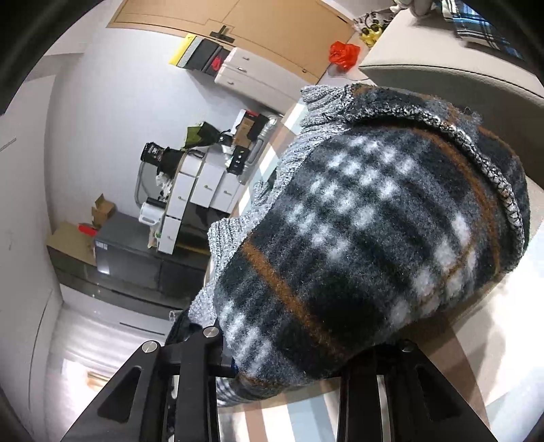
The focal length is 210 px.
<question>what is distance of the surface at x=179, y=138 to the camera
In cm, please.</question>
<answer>152</answer>
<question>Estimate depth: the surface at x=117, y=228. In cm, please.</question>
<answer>160</answer>
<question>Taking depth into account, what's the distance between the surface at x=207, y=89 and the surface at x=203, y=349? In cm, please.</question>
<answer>185</answer>
